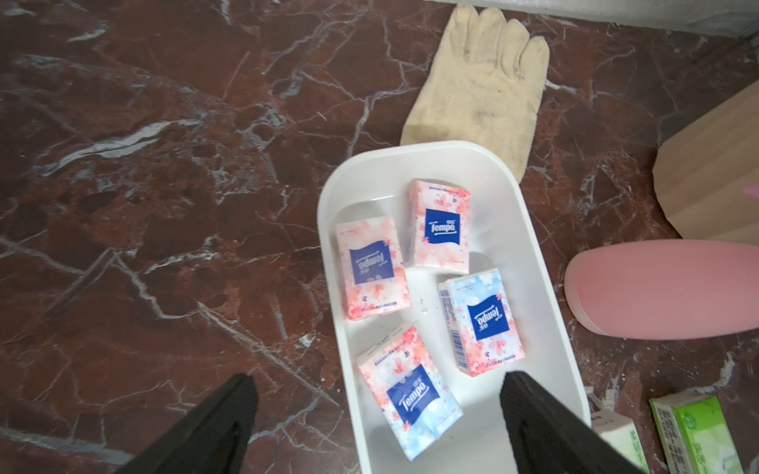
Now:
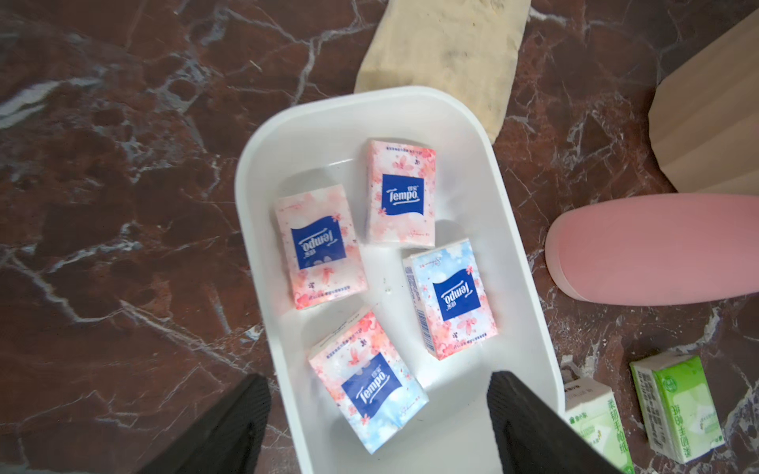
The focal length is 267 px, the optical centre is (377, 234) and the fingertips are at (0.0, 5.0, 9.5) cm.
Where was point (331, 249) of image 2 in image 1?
[382, 269]
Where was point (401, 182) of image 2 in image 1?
[441, 216]
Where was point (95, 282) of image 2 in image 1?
[180, 285]
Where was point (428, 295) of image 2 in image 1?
[463, 316]
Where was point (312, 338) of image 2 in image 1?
[359, 348]
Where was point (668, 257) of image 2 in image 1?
[679, 293]
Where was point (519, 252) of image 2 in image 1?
[546, 282]
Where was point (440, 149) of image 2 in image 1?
[474, 191]
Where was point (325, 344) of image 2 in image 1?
[372, 353]
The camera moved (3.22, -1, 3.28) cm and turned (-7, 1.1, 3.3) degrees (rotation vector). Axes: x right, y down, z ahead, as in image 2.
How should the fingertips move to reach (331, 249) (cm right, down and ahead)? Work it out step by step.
Match in image 1: (382, 269)
Lens distortion: small
Without the rotation = (382, 269) rotated by (7, -1.1, -3.3) degrees = (378, 236)
Parallax in x = 378 − 331 = 47 px
Pixels from centre = 378 − 377 = 1 px
Depth = (focal length × move right − pixels from centre × move ahead) / parallax = (267 × 3.22 − 1 × 3.28) / 47 = (859.74 − 3.28) / 47 = 856.46 / 47 = 18.2 cm
Right of the camera = (x − centre x) × depth / focal length = (331 − 377) × 18.2 / 267 = -3.1 cm
Down from the camera = (y − centre y) × depth / focal length = (249 − 234) × 18.2 / 267 = 1.0 cm
From the fingertips = (right, down, depth) − fingertips = (-3.1, 1.0, 18.2) − (0.0, 5.0, 9.5) = (-3.1, -4.0, 8.7) cm
Between the fingers? no
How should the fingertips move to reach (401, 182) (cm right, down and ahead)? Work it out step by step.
Match in image 1: (441, 216)
Lens distortion: small
Without the rotation = (441, 216) rotated by (7, -1.1, -3.3) degrees = (435, 179)
Parallax in x = 435 − 401 = 34 px
Pixels from centre = 435 − 377 = 58 px
Depth = (focal length × move right − pixels from centre × move ahead) / parallax = (267 × 3.22 − 58 × 3.28) / 34 = (859.74 − 190.24) / 34 = 669.5 / 34 = 19.7 cm
Right of the camera ≈ 1.8 cm
Down from the camera ≈ -3.6 cm
From the fingertips = (right, down, depth) − fingertips = (1.8, -3.6, 19.7) − (0.0, 5.0, 9.5) = (1.8, -8.6, 10.2) cm
Between the fingers? no
